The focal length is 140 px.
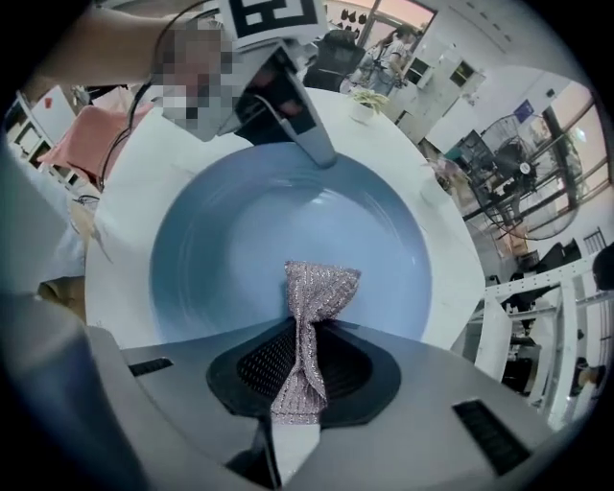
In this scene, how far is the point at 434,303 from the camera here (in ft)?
0.505

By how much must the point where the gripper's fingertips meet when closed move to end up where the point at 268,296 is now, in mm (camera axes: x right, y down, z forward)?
(-27, -10, 12)

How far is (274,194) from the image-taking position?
0.494 ft

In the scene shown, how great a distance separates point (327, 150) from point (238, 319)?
0.178 metres

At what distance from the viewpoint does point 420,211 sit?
8.15 inches

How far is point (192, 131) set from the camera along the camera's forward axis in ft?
0.299

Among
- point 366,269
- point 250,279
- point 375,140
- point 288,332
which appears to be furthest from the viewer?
point 375,140

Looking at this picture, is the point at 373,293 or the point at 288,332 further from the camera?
the point at 373,293

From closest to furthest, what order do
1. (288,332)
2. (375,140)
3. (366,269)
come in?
(288,332) → (366,269) → (375,140)

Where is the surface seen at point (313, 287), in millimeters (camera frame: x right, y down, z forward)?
(5, 32, 112)

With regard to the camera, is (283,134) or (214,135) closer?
(214,135)

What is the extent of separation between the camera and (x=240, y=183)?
133 millimetres

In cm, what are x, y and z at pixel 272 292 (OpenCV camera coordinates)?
(-3.0, 4.0, 12.1)

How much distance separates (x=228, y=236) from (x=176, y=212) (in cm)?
5.2

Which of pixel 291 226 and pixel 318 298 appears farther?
pixel 291 226

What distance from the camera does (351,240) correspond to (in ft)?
0.504

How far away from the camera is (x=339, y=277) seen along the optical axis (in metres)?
0.109

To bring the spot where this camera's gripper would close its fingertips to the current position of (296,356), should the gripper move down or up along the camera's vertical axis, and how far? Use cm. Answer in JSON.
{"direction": "down", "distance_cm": 2.8}

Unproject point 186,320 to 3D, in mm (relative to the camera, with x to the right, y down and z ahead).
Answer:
(-97, 59, 89)

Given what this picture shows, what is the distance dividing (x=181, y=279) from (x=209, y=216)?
0.201 feet

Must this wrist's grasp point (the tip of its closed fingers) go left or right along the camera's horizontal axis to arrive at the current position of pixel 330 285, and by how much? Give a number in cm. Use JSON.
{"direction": "right", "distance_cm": 2.5}

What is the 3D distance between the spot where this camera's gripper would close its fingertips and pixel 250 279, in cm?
5.1

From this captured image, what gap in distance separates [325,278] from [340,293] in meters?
0.018

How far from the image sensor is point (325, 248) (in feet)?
0.476

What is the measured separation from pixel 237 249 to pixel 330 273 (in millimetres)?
85

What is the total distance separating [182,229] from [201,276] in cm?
4.4

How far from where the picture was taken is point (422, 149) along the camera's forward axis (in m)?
1.773
